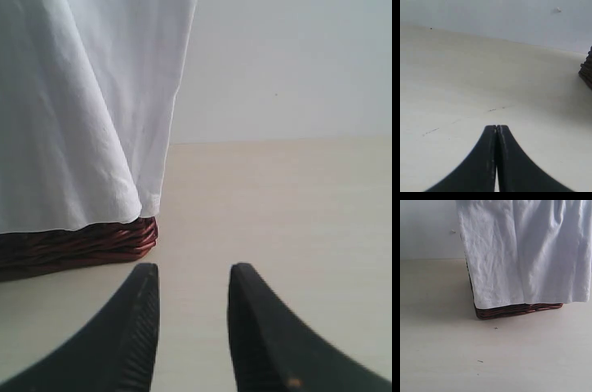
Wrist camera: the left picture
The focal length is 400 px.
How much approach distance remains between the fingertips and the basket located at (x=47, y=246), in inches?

10.3 inches along the approach axis.

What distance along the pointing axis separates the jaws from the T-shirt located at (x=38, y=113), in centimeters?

Looks like 17.7 centimeters.

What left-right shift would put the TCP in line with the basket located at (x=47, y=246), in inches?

From here, 5.6 inches left.

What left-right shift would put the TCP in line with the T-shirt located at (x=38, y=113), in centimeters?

Estimate: 10.3 centimeters left.

